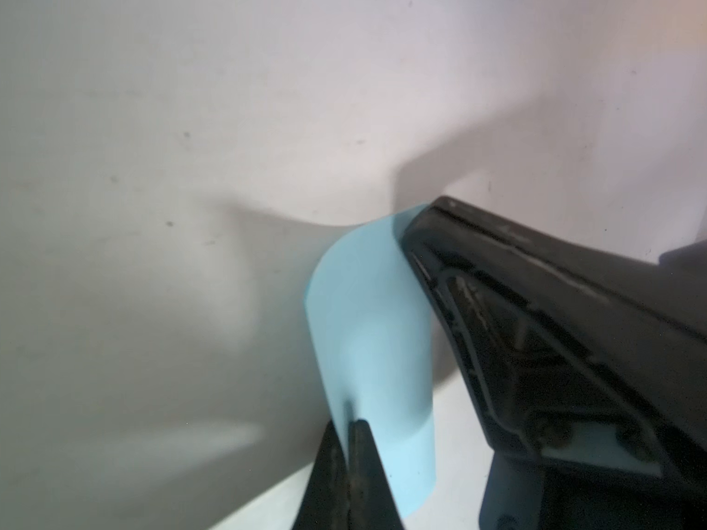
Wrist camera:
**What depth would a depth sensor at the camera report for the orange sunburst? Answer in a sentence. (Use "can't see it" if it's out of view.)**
can't see it

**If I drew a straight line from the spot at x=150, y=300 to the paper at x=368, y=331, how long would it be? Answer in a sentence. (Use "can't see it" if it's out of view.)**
Taking depth into account, the spot at x=150, y=300 and the paper at x=368, y=331 are 5.7cm apart.

